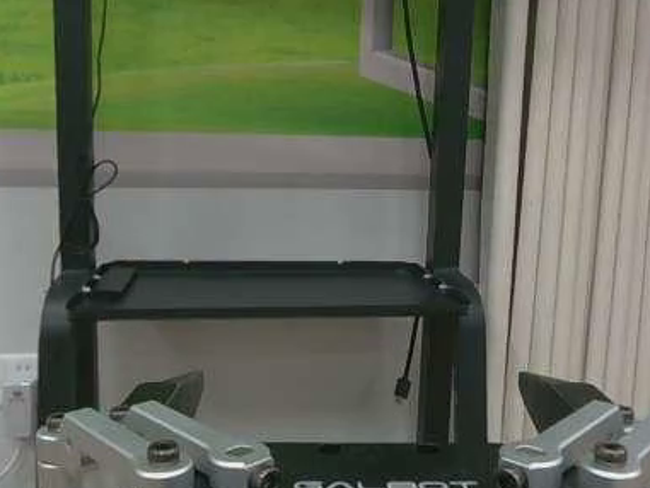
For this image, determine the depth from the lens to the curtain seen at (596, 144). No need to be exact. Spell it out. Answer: Ninety-nine centimetres
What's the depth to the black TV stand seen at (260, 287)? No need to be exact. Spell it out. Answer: Eighty-seven centimetres
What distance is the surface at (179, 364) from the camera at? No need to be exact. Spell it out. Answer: One hundred seven centimetres
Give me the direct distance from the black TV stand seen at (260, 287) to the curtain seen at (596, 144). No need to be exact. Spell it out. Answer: Fifty-four centimetres
